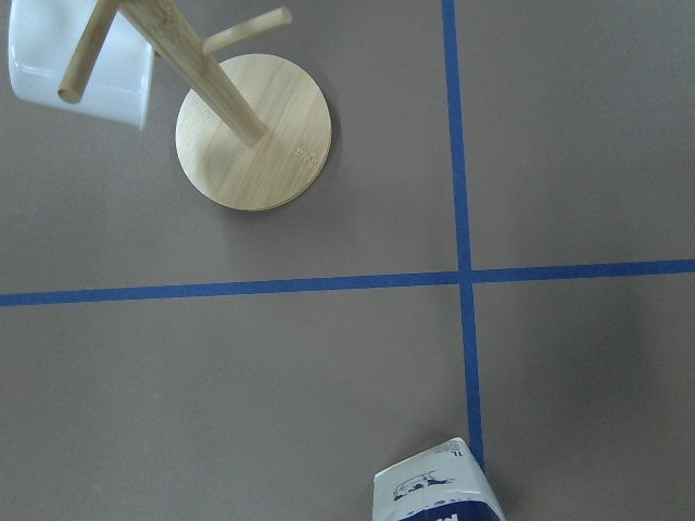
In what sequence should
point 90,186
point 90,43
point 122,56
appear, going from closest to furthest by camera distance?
point 90,43, point 122,56, point 90,186

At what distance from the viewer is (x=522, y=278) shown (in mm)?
383

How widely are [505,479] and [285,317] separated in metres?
0.206

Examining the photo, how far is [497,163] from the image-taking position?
391 mm

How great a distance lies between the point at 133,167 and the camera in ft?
1.379

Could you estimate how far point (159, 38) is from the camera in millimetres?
242

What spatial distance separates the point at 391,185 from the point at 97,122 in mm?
255

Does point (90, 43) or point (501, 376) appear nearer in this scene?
point (90, 43)

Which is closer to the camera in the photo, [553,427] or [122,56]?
[122,56]

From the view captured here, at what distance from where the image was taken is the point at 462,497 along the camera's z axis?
10.89 inches

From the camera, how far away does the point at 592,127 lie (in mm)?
386

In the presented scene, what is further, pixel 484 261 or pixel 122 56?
pixel 484 261

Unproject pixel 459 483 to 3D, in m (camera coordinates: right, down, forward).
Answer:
(0.066, 0.130, 0.297)

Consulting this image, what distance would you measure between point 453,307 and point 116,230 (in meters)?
0.281

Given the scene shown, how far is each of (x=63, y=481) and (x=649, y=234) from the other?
498mm

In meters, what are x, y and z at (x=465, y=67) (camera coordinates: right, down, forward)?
(0.093, -0.154, 0.399)

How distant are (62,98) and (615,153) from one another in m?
0.368

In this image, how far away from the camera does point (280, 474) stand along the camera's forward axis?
390 mm

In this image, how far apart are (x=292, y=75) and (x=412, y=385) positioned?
259mm

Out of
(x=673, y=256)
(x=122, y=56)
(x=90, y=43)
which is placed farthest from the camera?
(x=673, y=256)

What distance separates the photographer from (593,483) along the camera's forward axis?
1.209 ft

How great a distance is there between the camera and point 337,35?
0.411 m

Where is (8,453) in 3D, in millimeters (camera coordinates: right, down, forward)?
(-279, 157, 412)
